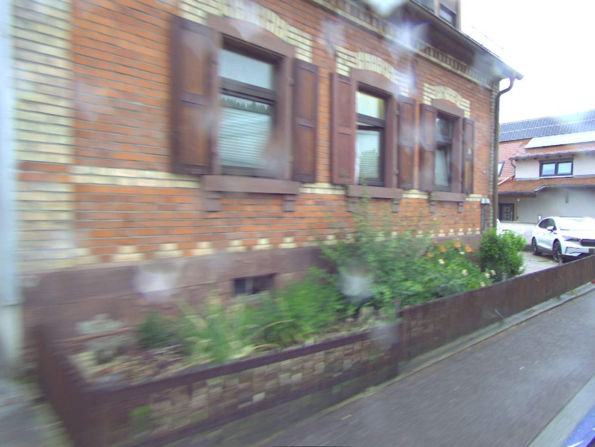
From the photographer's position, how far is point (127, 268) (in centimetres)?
357

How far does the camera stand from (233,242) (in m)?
4.31

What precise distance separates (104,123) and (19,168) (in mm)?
776

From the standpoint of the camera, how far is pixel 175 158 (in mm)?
3833

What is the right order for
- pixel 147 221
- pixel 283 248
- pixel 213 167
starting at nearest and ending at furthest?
pixel 147 221, pixel 213 167, pixel 283 248

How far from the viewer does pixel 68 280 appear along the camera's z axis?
326 centimetres

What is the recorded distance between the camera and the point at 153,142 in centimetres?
373

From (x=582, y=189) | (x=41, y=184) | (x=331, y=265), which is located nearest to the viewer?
(x=41, y=184)

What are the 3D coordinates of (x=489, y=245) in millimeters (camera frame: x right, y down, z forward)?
(3914, 430, 7376)

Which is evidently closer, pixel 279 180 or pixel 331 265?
pixel 279 180

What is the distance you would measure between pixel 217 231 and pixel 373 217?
2.24m

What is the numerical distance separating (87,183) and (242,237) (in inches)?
66.3

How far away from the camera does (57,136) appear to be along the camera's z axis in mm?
3175

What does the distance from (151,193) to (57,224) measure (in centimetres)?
84

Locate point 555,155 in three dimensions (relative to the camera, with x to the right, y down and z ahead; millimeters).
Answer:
(15456, -3942, 21486)

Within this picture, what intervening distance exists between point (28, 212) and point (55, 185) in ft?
0.94

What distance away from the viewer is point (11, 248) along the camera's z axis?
2.99 metres

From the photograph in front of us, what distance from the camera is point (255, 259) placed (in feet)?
14.6

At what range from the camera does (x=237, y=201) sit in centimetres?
434

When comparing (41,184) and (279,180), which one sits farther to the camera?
(279,180)

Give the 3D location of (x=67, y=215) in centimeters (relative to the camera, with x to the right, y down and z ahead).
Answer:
(-199, -6, 328)

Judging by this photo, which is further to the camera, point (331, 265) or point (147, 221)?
point (331, 265)

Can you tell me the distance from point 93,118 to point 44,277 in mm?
1386
